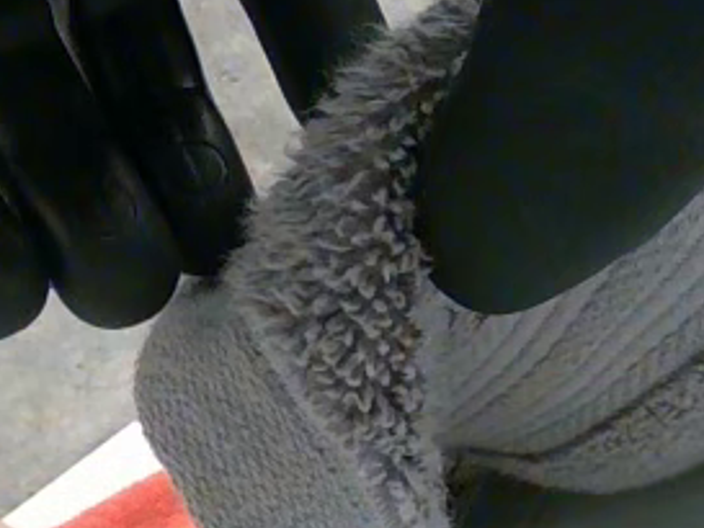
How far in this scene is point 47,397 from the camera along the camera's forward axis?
0.62 m

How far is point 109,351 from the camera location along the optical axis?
64.2 centimetres

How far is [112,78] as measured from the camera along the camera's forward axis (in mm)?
131

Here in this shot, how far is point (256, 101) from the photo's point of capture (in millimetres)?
694

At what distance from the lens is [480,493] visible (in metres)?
0.29

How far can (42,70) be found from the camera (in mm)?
117

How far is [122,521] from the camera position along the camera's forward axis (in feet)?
1.27
